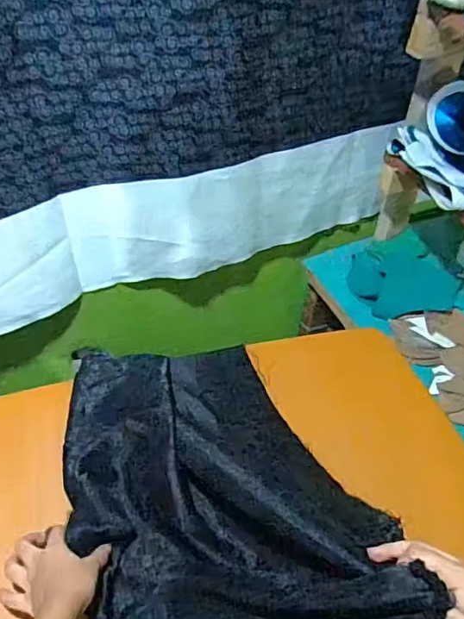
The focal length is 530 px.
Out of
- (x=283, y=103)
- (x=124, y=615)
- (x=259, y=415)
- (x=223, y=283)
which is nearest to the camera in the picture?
(x=124, y=615)

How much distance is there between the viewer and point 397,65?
0.970 m

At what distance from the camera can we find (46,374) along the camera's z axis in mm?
1159

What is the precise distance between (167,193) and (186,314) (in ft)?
1.190

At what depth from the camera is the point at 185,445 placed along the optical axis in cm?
63.2

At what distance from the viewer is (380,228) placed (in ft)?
3.945

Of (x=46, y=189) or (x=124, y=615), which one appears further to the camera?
(x=46, y=189)

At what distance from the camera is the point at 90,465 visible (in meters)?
0.656

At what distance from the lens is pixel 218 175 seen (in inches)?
37.99

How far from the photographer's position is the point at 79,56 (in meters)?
0.746

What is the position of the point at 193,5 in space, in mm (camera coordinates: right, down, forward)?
(-54, -426, 754)

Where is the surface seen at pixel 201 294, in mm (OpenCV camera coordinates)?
(-72, -35, 1249)

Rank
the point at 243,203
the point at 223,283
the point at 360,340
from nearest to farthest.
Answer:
the point at 360,340 < the point at 243,203 < the point at 223,283

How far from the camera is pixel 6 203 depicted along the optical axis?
829 millimetres

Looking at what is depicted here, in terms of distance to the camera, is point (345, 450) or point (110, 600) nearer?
point (110, 600)

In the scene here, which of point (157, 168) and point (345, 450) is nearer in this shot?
point (345, 450)

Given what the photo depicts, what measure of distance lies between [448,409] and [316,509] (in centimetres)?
48.3

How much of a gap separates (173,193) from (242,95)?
207mm

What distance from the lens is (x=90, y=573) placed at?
53.6cm

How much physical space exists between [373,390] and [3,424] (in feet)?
1.737

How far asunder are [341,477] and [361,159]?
2.132 ft

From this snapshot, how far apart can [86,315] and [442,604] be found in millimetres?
905

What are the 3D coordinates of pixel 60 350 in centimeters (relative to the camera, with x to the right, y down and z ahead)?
(-37.4, 9.0, 114.8)
